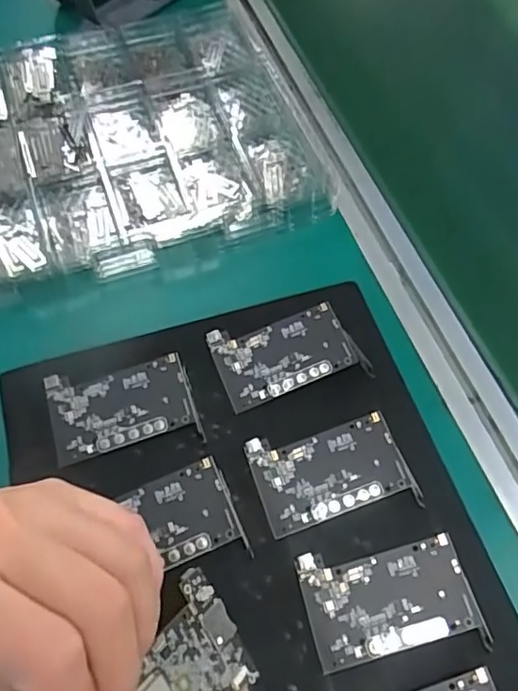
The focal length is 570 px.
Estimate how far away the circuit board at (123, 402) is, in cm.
35.5
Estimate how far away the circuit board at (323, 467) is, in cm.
34.0
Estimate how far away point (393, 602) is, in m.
0.301
